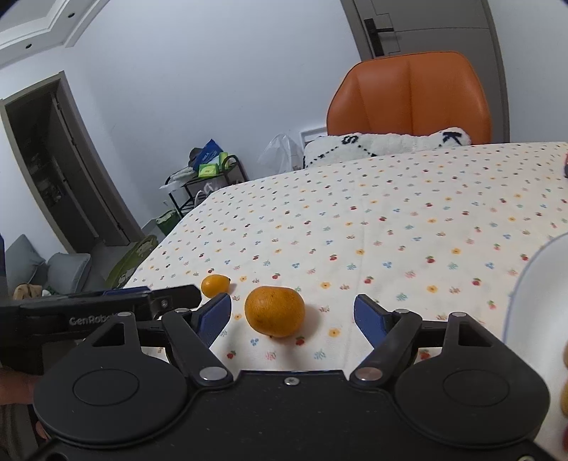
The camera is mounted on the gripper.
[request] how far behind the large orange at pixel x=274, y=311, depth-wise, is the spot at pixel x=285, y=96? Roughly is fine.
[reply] 134cm.
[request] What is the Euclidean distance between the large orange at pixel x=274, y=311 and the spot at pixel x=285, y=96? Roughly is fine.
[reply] 163cm.
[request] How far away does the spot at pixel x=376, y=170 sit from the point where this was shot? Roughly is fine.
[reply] 37cm.
